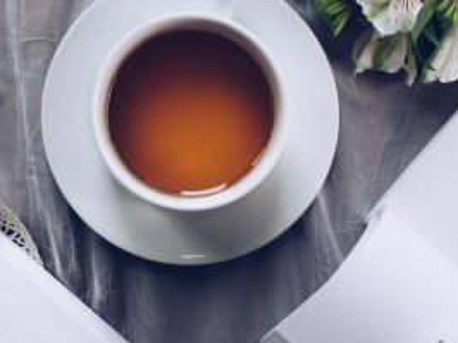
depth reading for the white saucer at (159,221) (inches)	13
